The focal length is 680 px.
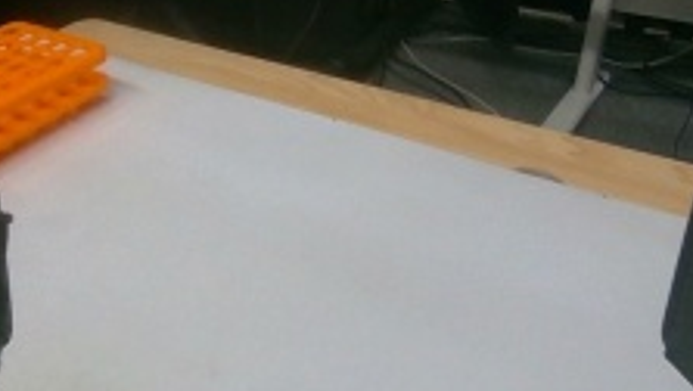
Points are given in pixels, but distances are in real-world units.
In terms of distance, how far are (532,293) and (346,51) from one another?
1458 millimetres

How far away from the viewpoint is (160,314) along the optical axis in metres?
0.363

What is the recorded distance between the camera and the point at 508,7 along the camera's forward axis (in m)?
1.745

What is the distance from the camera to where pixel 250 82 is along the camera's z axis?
2.027ft

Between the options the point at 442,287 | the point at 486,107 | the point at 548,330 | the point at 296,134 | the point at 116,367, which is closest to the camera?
the point at 116,367

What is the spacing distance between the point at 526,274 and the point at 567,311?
0.032 meters

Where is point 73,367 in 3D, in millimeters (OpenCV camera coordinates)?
(-140, 88, 331)

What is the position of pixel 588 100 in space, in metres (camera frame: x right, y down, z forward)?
(0.599, -0.239, 1.763)

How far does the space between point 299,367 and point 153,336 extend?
0.081 meters

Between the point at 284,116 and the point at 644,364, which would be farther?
the point at 284,116

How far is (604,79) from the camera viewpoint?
6.167 ft

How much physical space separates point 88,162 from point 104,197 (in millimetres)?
47

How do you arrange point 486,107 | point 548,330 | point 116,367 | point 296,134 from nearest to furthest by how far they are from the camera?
point 116,367 → point 548,330 → point 296,134 → point 486,107

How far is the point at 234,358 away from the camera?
340 mm

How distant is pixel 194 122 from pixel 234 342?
23.2cm

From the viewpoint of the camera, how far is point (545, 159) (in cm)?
51.8

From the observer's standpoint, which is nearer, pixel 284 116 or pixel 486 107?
pixel 284 116

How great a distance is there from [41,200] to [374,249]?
0.229 m

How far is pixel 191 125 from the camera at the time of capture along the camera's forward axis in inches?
20.59

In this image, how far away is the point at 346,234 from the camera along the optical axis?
1.377 feet

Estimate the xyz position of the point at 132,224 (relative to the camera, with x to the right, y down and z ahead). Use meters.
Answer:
(-0.139, 0.019, 0.424)

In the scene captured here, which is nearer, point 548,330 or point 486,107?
point 548,330

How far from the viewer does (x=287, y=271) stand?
1.286 feet
